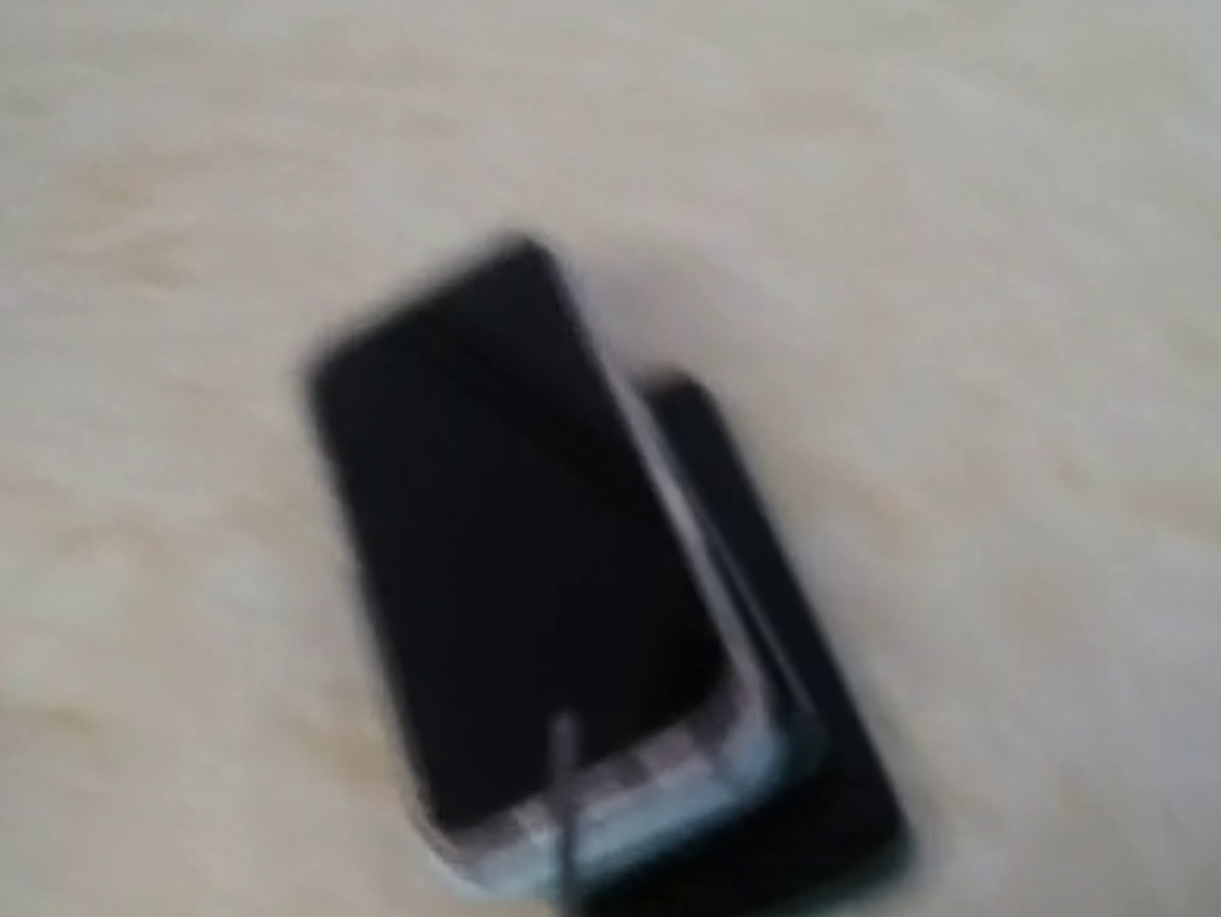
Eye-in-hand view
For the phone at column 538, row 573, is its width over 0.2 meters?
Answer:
nope
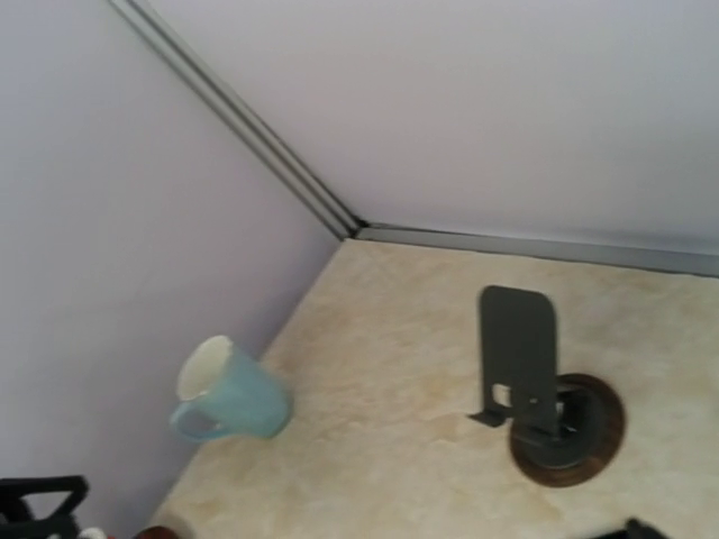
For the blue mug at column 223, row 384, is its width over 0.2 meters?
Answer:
nope
